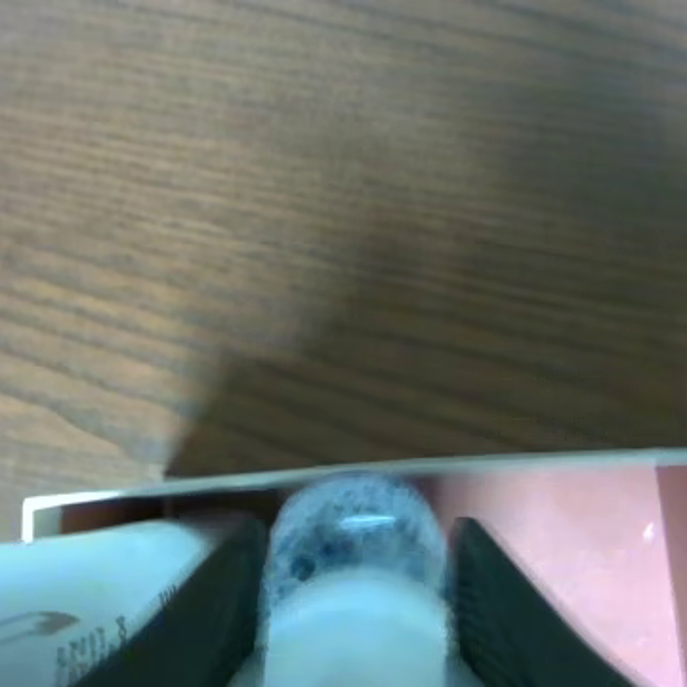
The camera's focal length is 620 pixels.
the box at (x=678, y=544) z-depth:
22.5 cm
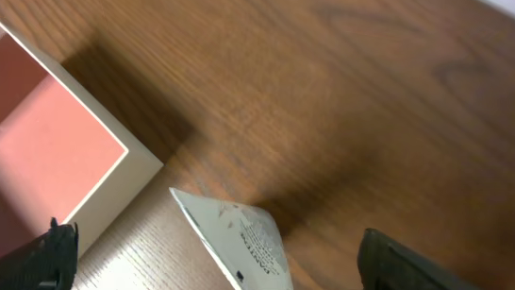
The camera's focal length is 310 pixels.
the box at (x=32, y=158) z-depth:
34.9 cm
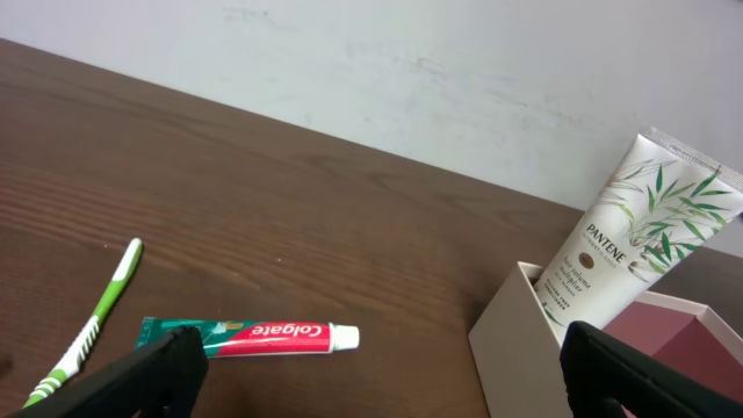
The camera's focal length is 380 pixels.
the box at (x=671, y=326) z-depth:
32.7 cm
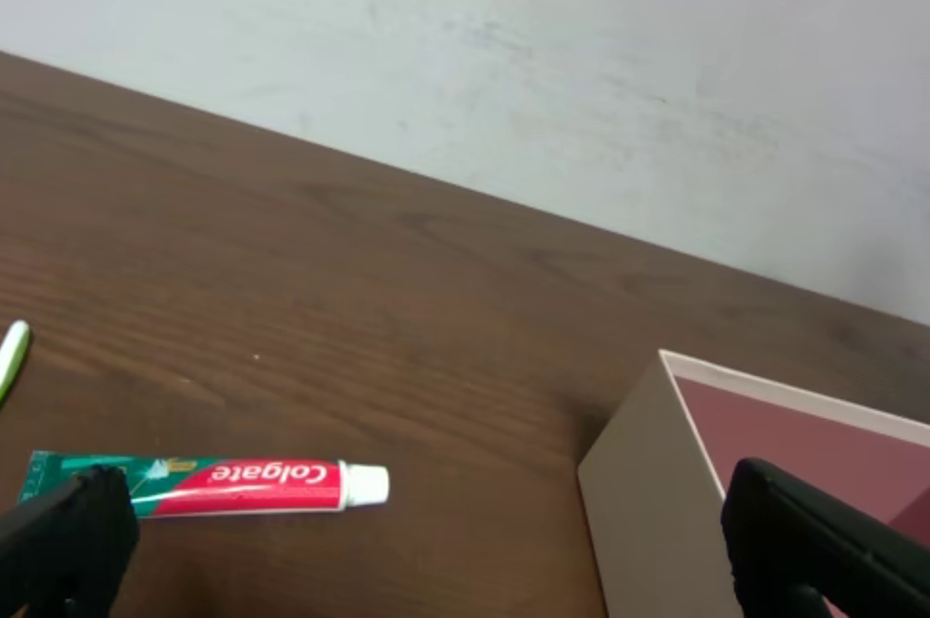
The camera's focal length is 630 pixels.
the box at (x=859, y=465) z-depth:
32.8 cm
